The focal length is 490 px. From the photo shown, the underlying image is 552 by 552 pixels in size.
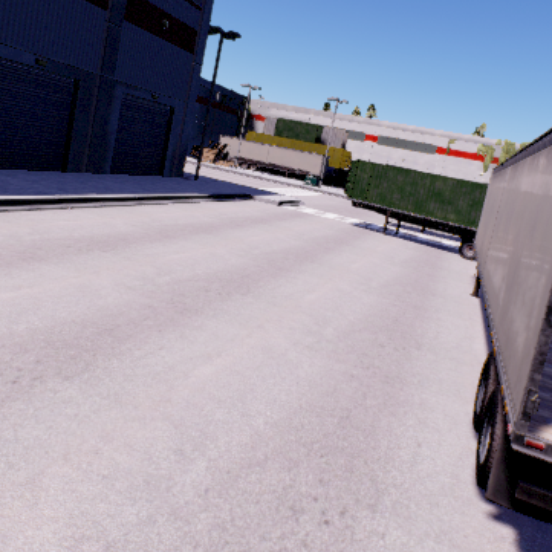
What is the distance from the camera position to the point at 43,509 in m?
4.26

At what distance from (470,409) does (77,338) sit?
229 inches

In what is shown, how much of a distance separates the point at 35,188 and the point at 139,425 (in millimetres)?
14089

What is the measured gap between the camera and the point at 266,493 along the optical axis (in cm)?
495

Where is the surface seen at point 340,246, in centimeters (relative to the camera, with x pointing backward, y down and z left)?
(-1927, -127, -256)

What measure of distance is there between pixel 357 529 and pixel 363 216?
30032 millimetres

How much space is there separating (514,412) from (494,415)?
1.01 meters

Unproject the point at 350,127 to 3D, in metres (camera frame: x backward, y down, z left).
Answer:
(-74.62, -23.83, -11.94)

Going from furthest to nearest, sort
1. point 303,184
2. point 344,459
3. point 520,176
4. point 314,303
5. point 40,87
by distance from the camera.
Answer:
point 303,184, point 40,87, point 314,303, point 520,176, point 344,459

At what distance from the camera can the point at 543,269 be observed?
4358 mm

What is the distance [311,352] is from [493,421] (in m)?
3.56

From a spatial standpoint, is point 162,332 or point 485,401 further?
point 162,332

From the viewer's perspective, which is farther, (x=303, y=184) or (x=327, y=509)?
(x=303, y=184)

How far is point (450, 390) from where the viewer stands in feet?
26.3

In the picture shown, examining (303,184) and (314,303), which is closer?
(314,303)

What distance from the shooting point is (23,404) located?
553cm

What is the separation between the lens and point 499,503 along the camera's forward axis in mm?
5067

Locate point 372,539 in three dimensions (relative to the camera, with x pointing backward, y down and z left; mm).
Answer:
(-4652, 2250, -855)

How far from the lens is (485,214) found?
15.0 metres

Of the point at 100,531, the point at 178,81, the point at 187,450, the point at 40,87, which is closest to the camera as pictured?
the point at 100,531

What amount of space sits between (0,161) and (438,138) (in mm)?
63566

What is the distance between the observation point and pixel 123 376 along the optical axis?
6.47 metres

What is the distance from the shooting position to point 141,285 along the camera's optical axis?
10056 mm
